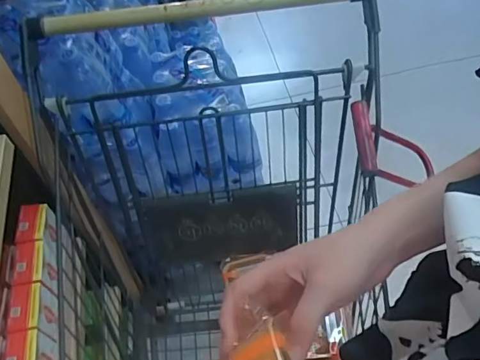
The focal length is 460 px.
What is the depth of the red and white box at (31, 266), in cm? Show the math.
Edge pixels: (14, 246), (56, 292)
Real span: about 9.1 cm
Span in the image = sqrt((56 - 14)^2 + (292 - 246)^2) = 62 px
Depth = focal length * real span / span in the image = 460 * 9.1 / 62 = 67.5 cm
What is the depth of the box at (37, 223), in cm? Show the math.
Edge pixels: (17, 224), (55, 224)
Real span: about 5.9 cm
Span in the image = 55 - 17 = 38 px
Depth = focal length * real span / span in the image = 460 * 5.9 / 38 = 71.4 cm
